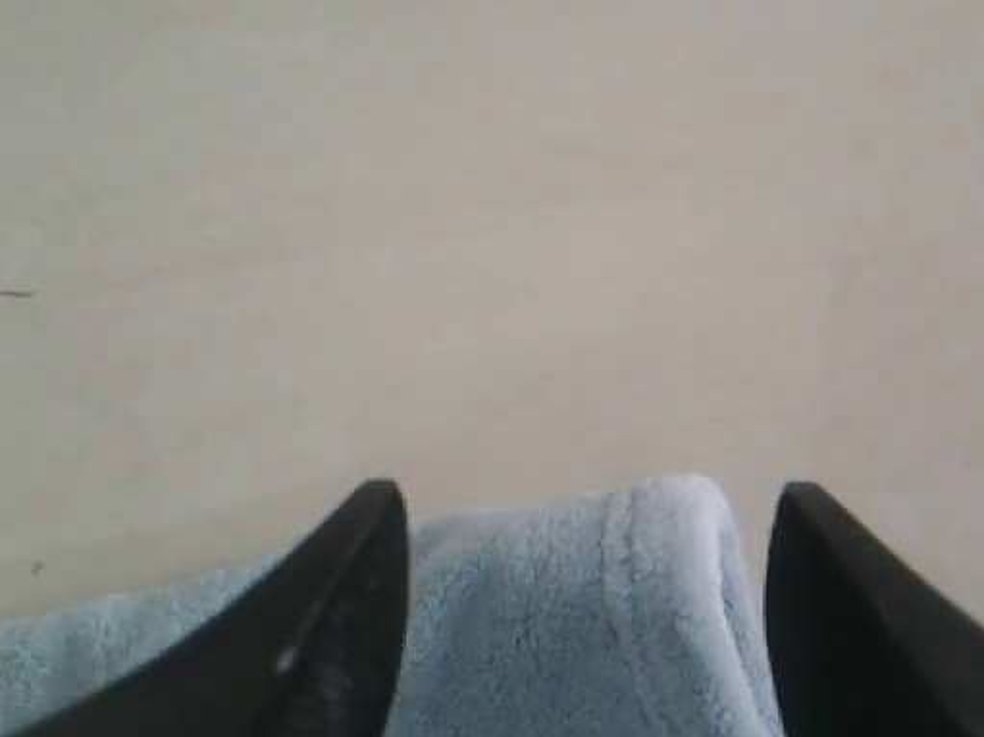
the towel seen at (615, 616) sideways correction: right 4 mm
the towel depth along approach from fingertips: 44 mm
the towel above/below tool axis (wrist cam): down 46 mm
